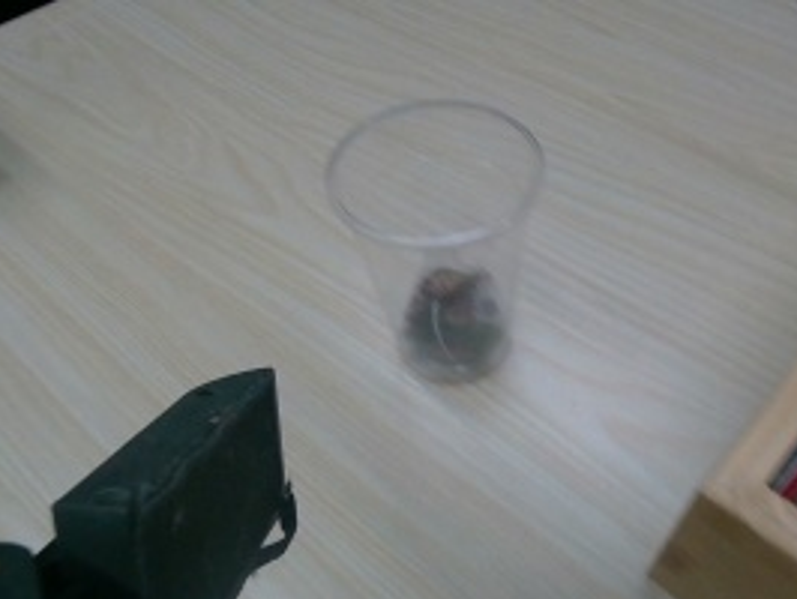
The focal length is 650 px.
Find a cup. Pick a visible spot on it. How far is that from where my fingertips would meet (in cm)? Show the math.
Where the fingertips would meet: at (538, 396), depth: about 11.2 cm
Cup: at (438, 166), depth: about 24.0 cm
Ahead = object depth - fingertip depth = 24.0 - 11.2 = 12.8 cm
Right of the fingertips: about -2.7 cm
Down from the fingertips: about -7.7 cm
Total distance = sqrt(ahead^2 + right^2 + down^2) = sqrt(12.8^2 + (-2.7)^2 + (-7.7)^2) = 15.2 cm
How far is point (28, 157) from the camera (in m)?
0.364
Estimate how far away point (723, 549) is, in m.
0.177
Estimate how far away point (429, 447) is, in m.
0.255
